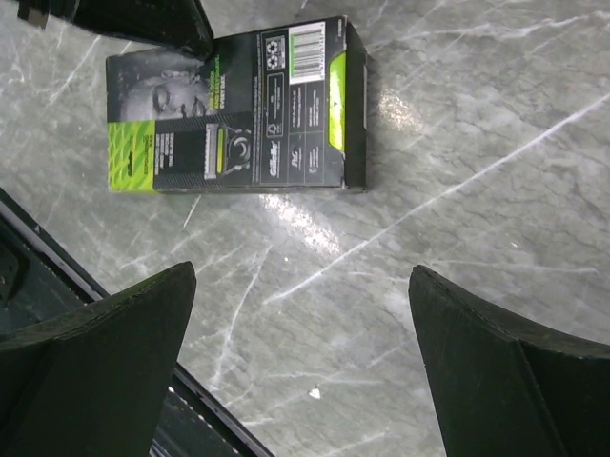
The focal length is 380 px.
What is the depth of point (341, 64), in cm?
20.8
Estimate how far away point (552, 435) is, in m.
0.06
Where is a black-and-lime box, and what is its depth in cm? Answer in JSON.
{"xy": [265, 116], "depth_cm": 22.8}
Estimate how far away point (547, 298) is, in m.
0.23
